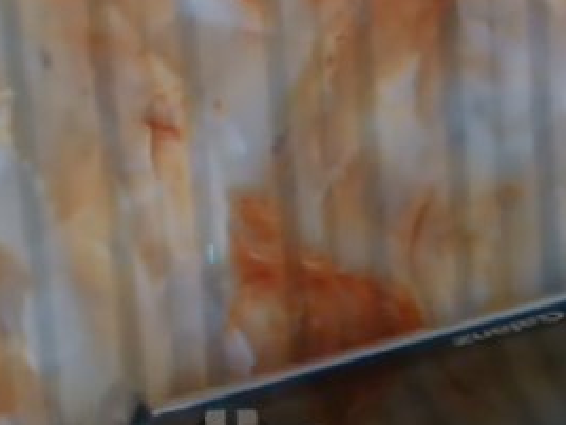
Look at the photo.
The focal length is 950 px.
The sheet @ (85,106) appears at a camera distance of 432 millimeters.
In the real scene, the sheet @ (85,106) and the spot at (385,121) are separated by 138 millimeters, point to point.
The straight-line distance between the spot at (41,193) and the spot at (305,170) is 123 millimeters.
The spot at (305,170) appears at a camera distance of 440 millimeters.
Measured from the camera, the spot at (417,231) is 446 millimeters away.
Between the spot at (77,225) and the spot at (404,288), the distance is 155 millimeters.
The spot at (77,225) appears at a camera distance of 440 millimeters.
The distance between the lens and the spot at (41,193) is 437 millimeters.
